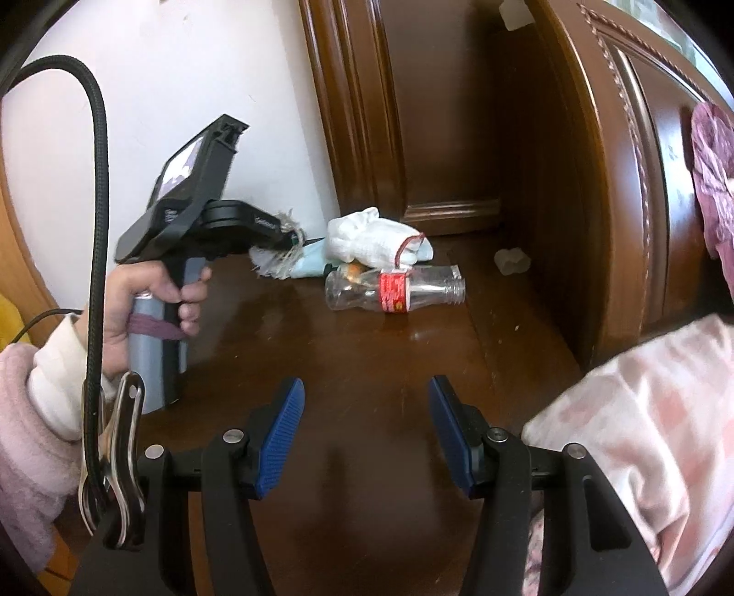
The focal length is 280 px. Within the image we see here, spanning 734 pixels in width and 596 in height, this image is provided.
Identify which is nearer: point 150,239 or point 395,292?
point 150,239

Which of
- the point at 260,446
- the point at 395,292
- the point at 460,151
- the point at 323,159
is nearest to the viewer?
the point at 260,446

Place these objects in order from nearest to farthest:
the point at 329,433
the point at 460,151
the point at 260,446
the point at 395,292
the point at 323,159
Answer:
the point at 260,446 → the point at 329,433 → the point at 395,292 → the point at 460,151 → the point at 323,159

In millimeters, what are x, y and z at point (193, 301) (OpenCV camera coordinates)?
(-124, -4, 177)

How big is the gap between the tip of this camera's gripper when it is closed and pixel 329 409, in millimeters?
40

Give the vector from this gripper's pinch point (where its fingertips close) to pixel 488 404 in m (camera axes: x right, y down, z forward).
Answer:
(0.067, 0.017, 0.010)

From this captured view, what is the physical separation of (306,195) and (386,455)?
276 millimetres

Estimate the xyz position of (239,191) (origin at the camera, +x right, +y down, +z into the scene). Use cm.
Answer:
(-15.1, -13.9, 29.6)

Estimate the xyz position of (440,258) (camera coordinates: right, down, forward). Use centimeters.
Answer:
(6.9, -4.5, 25.4)

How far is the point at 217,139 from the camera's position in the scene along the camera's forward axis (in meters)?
0.16

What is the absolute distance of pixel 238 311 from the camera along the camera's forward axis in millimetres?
242

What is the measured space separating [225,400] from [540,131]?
0.30m

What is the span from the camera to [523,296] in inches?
7.81

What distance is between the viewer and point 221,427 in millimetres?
151

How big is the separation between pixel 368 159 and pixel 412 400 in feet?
0.69

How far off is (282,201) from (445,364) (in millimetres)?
256

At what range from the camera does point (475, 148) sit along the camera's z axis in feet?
0.77

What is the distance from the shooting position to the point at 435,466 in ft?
0.39

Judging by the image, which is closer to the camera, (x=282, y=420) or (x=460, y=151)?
(x=282, y=420)

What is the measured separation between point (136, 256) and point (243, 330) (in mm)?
109

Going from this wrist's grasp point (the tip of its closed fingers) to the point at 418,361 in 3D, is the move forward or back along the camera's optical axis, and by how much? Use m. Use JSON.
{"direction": "forward", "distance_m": 0.043}

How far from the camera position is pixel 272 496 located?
0.12 metres

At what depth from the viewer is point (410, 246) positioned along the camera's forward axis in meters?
0.21

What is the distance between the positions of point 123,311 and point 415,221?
0.27 m

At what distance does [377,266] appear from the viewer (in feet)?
0.71

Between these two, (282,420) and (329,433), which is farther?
(329,433)

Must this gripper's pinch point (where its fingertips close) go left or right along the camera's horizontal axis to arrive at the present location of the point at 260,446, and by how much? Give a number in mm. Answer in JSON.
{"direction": "left", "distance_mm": 31}
